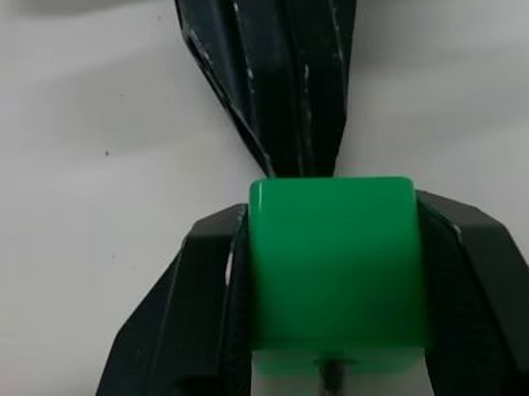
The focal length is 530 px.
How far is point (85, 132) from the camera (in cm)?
12.3
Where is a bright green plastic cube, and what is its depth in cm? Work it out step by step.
Location: (336, 241)
Edges: (254, 276), (422, 273)
Apparent size = √((422 − 254)² + (276 − 273)²) = 168 px
Actual size ≈ 2.5 cm
Depth = focal length × actual size / apparent size = 530 × 2.5 / 168 = 7.9 cm
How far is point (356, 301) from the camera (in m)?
0.078
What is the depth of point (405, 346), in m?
0.076
